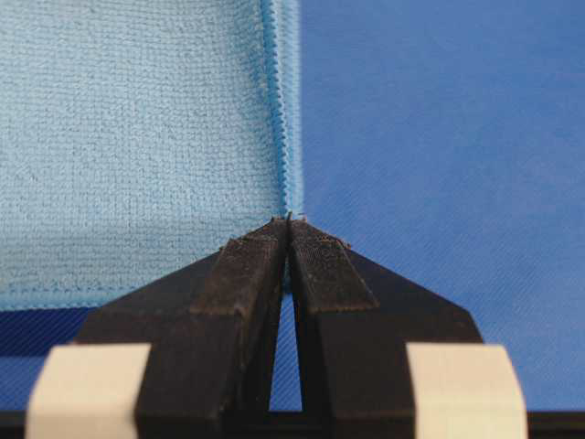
closer to camera: the spot at pixel (91, 237) or the spot at pixel (453, 69)?
The spot at pixel (91, 237).
Measure the straight-line distance from the spot at pixel (401, 181) to the spot at pixel (91, 237).
Approx. 100 mm.
Estimate depth: the spot at pixel (401, 181).
Approx. 195 mm.
Guess how far the spot at pixel (80, 78) is from the lens.
Approx. 171 mm.
Depth to the spot at pixel (290, 96), please.
Approx. 184 mm.
How far into the scene is the spot at pixel (204, 234), counting from the camera?
Approx. 168 mm.
How far away from the viewer does the spot at pixel (581, 174) sit?
Approx. 214 mm.
What is the true 3D distance from the spot at pixel (204, 234) to the spot at pixel (453, 69)?
Approx. 107 mm.
